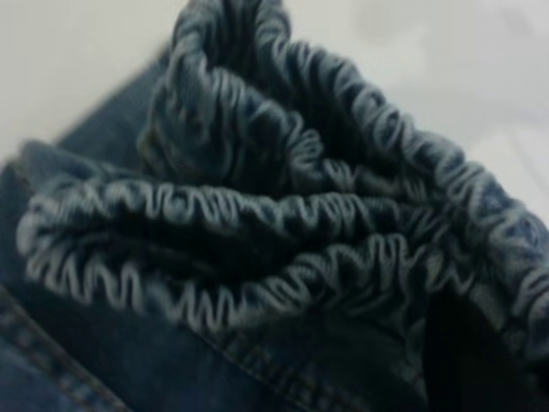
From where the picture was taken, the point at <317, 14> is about 39.1 centimeters away.
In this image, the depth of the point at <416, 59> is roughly 38.8 centimeters.
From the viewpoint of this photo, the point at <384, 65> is 38.7 centimeters away.
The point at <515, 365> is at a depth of 9.7 centimeters.
